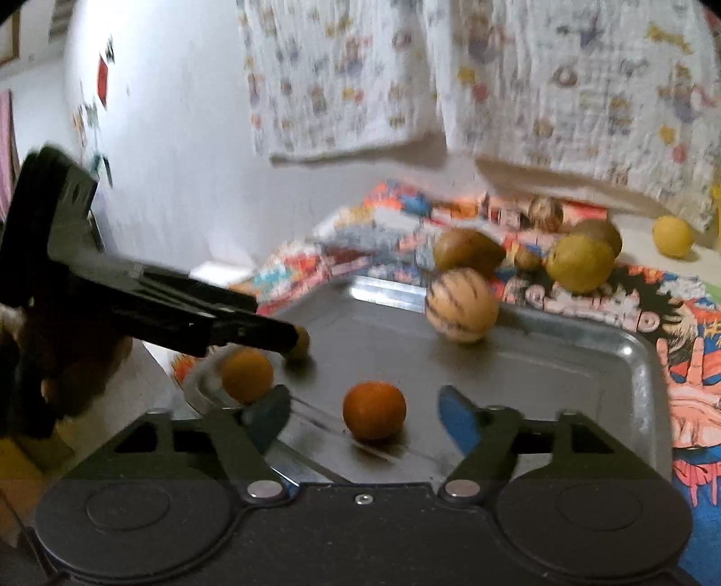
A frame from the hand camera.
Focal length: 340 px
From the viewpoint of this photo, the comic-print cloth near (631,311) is 23.1 cm away.
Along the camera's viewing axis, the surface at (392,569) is 3.7 cm out.
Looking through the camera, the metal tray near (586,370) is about 19.1 cm away.
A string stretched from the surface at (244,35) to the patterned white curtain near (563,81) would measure 72.7 cm.
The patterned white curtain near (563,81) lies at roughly 32.5 cm from the camera.
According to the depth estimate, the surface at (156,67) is 88.1 cm from the camera.
